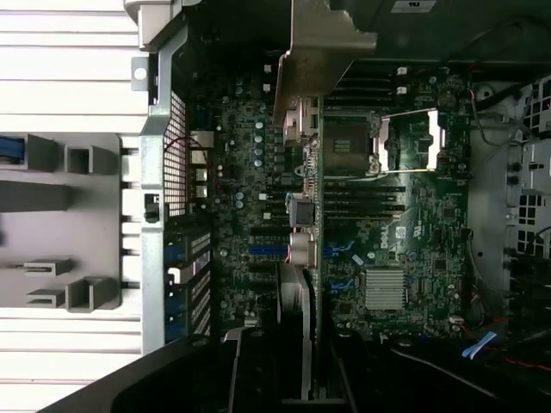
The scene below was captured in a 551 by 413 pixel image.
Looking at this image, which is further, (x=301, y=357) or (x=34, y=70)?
(x=34, y=70)

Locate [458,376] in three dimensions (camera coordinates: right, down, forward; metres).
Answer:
(0.046, 0.041, 0.084)

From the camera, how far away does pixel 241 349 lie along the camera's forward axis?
0.097 meters

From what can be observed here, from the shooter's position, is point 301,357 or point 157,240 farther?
point 157,240

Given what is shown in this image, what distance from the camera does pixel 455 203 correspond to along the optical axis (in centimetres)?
37.9

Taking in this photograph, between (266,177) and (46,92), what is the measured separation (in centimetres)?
28.3

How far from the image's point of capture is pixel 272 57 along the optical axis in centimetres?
36.2

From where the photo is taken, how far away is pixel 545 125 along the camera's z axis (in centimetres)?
34.8

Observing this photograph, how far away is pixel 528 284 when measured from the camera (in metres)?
0.317

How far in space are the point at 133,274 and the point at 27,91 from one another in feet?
0.829

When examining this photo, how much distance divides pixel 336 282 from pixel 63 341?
0.338 metres

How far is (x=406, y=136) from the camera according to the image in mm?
377

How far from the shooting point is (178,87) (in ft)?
1.011

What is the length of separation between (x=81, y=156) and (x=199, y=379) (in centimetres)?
35.1

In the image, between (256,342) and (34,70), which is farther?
(34,70)

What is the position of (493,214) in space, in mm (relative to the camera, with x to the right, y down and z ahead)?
(258, 5, 395)

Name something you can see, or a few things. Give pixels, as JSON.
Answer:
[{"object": "gpu", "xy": [308, 257]}]

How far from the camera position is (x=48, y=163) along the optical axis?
385 millimetres
